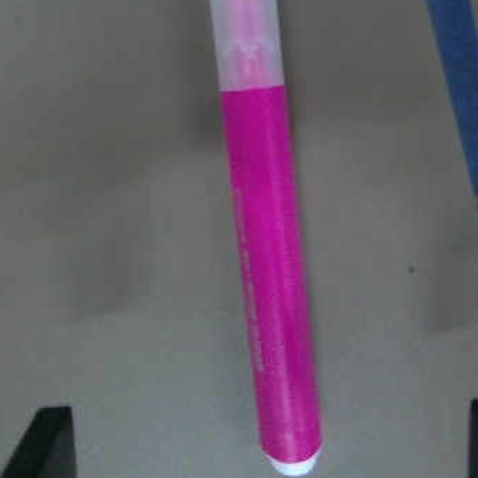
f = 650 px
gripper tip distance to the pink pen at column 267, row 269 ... 1.5 in
